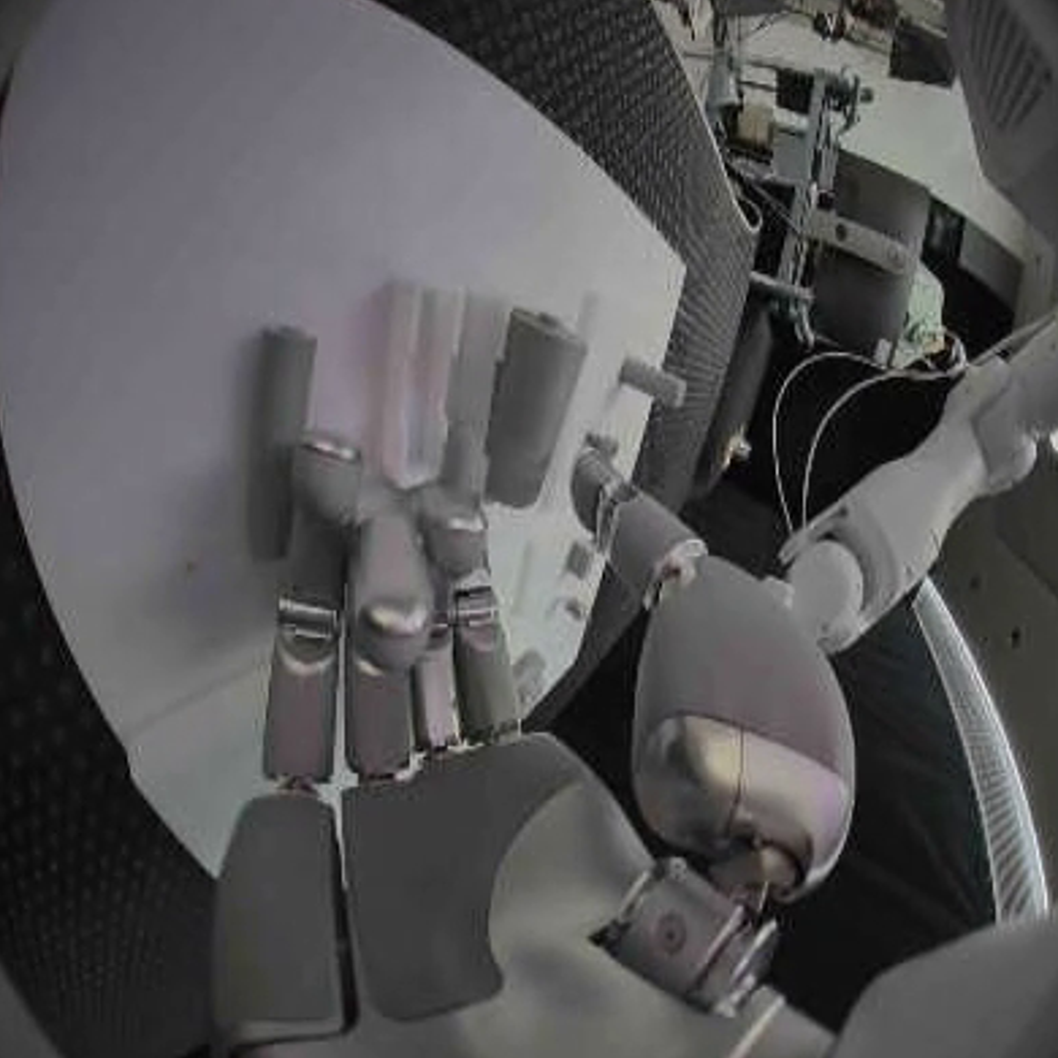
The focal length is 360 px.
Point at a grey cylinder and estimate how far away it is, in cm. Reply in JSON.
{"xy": [541, 359], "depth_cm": 12.4}
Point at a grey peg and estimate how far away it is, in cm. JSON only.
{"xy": [657, 386], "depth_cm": 21.6}
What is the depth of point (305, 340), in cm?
7.6
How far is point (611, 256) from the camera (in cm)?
18.2
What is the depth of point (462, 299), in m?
0.121
